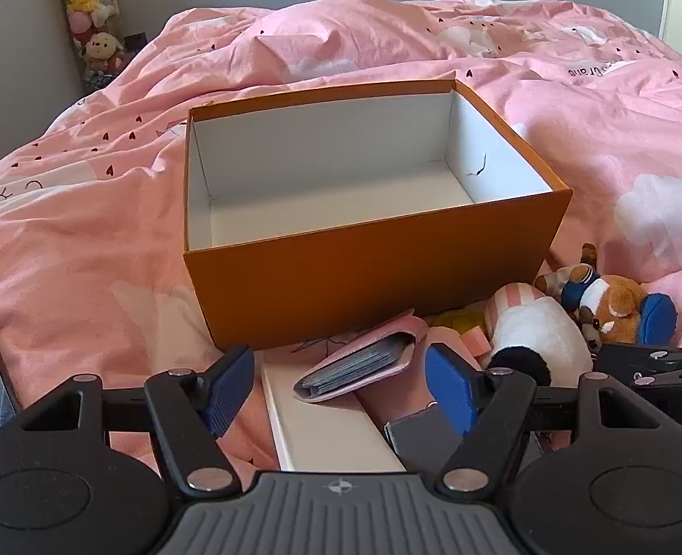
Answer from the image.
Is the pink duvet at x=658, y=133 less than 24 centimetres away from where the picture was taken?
no
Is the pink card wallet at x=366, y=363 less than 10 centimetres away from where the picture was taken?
no
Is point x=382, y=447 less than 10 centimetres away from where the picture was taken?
no
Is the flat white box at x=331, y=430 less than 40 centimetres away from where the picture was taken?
yes
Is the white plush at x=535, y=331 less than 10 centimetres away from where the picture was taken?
no
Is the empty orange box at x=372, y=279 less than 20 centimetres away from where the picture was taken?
no
